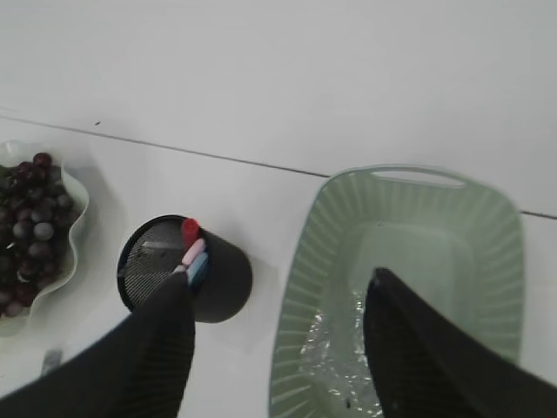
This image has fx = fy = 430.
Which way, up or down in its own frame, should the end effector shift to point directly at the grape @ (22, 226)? down
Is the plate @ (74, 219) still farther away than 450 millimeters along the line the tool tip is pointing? No
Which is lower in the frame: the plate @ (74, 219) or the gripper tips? The gripper tips
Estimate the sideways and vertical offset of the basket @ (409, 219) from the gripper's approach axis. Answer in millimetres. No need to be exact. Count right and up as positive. (125, -109)
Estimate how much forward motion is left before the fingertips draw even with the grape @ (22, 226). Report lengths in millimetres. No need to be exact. 285
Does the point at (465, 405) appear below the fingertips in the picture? Yes
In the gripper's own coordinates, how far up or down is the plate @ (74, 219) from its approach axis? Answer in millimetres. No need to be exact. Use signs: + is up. -147
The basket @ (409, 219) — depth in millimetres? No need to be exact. 388
